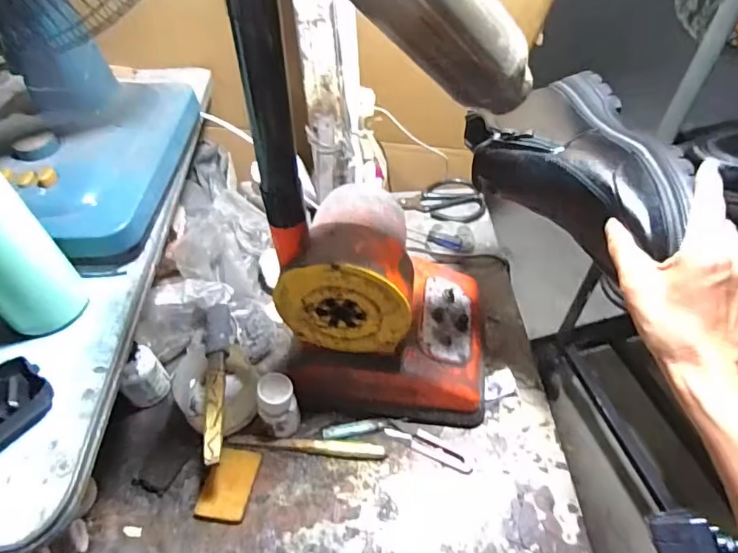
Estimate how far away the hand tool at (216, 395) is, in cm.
52.5
